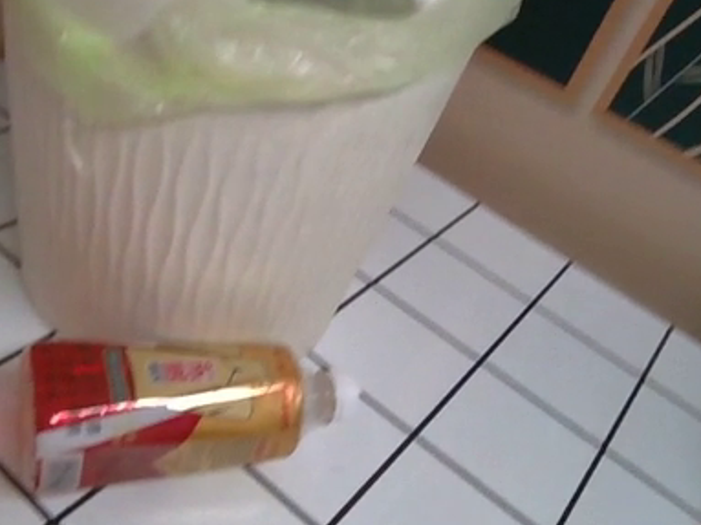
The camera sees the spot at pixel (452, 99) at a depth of 76 centimetres.
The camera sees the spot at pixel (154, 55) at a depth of 27 centimetres.
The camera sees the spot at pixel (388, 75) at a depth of 31 centimetres.
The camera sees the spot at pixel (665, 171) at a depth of 68 centimetres.
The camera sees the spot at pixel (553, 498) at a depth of 46 centimetres.
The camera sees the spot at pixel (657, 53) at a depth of 64 centimetres.
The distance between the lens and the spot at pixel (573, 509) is 46 centimetres.
